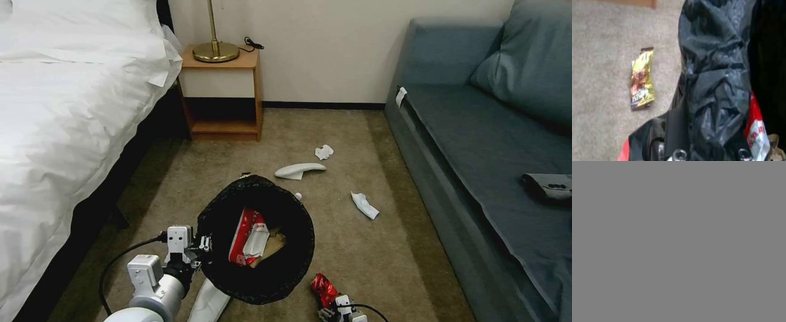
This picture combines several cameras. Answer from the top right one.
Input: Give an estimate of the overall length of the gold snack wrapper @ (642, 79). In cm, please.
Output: 17.8 cm
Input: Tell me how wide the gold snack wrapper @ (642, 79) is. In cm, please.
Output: 7.0 cm
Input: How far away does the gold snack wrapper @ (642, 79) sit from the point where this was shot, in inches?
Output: 26.9 in
